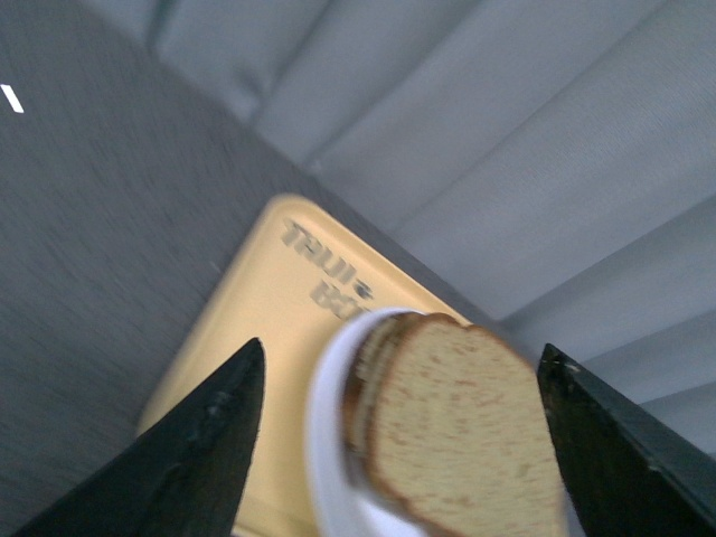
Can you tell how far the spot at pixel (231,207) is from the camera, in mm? ~315 millimetres.
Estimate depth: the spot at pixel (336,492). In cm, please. ~22.3 centimetres.
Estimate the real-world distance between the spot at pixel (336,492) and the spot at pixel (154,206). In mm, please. ~196 millimetres.
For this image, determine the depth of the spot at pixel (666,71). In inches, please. ~11.0 inches.
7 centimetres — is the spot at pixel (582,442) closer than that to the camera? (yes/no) No.
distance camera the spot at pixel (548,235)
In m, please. ~0.376 metres.
